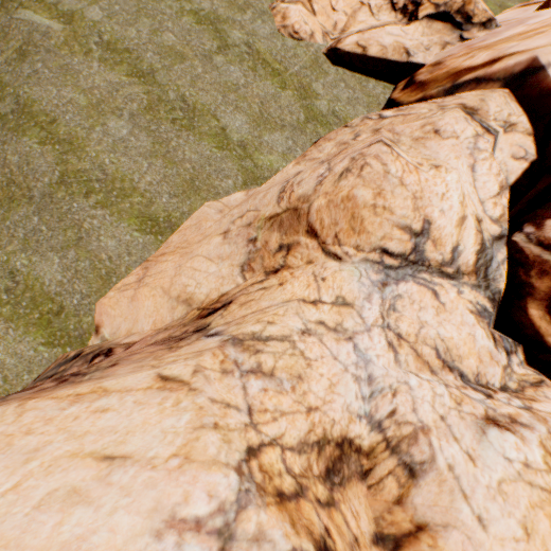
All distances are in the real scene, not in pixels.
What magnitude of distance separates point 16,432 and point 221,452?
1.66 meters

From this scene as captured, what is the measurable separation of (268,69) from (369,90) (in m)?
3.30

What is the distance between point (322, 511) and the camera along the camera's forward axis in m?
2.81

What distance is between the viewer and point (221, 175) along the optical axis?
356 inches

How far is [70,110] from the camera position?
30.5 feet

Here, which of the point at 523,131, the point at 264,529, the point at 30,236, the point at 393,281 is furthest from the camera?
the point at 30,236

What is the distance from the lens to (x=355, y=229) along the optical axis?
5829 mm

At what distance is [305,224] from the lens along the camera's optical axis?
630 cm

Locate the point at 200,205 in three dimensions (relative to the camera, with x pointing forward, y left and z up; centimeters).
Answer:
(872, 187, 179)

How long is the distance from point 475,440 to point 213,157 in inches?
330

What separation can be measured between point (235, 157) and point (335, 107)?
3739mm

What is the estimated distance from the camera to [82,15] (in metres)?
10.5

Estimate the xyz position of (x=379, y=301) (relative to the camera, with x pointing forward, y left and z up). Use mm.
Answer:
(5409, -1705, -419)

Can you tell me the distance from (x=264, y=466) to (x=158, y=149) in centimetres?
848

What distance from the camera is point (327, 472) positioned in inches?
134

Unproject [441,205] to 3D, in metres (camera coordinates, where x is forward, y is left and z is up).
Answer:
(5.57, -2.81, 1.19)

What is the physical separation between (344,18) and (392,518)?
46.8ft

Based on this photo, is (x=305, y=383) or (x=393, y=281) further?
(x=393, y=281)

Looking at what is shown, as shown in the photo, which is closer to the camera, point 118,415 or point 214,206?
point 118,415

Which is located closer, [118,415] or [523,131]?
[118,415]

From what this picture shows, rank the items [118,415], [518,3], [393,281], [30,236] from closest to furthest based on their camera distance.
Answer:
[118,415], [393,281], [30,236], [518,3]

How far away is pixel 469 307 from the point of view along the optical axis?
542 centimetres

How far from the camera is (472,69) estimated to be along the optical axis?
868 centimetres
